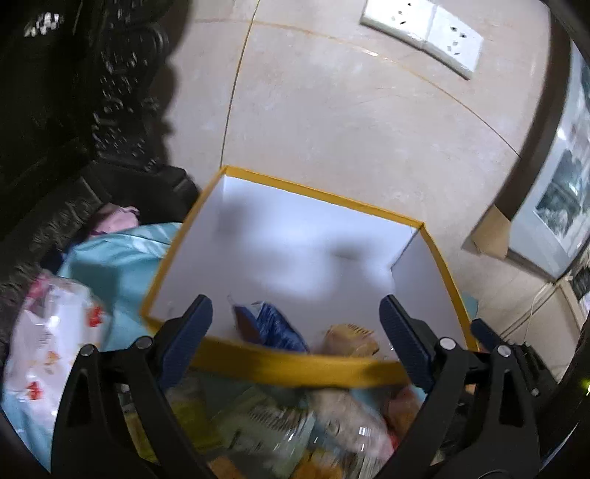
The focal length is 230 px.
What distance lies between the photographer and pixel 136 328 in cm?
20.2

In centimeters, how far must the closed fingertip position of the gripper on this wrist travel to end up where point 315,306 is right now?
18.7

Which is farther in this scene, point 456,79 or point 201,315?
point 456,79

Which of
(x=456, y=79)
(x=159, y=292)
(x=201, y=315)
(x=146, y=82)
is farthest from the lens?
(x=456, y=79)

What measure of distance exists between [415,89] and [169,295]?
363mm

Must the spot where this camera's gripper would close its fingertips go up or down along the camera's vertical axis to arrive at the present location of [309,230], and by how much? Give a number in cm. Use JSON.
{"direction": "up", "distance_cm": 4.1}

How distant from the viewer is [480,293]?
0.461 meters

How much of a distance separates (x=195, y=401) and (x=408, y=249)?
0.374 metres

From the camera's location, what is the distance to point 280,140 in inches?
11.49

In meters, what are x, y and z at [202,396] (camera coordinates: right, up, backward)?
(-0.092, -0.164, -0.173)

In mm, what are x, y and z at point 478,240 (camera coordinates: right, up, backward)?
(349, -11, -326)

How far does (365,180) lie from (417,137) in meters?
0.102

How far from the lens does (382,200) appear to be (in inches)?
13.08

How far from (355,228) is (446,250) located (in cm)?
22.0

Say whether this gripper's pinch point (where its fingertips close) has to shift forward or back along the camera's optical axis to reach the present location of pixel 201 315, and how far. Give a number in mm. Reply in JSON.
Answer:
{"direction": "back", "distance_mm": 37}

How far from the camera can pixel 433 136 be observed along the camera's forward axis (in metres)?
0.257

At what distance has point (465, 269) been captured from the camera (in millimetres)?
408

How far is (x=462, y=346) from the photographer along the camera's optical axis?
0.185 metres

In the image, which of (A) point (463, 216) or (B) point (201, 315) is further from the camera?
(A) point (463, 216)

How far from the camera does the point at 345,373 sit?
0.149 meters

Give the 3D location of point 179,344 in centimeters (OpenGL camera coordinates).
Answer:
(-4.4, -4.2, -7.2)

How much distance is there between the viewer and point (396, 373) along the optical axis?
162mm

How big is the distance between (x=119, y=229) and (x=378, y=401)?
451 mm

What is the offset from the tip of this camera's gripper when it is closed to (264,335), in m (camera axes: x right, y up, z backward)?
(-0.025, -0.052, -0.051)

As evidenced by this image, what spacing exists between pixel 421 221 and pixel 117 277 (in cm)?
46.2

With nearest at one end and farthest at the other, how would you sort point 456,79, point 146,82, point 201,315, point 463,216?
point 201,315
point 146,82
point 456,79
point 463,216

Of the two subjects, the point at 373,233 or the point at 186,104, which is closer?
the point at 186,104
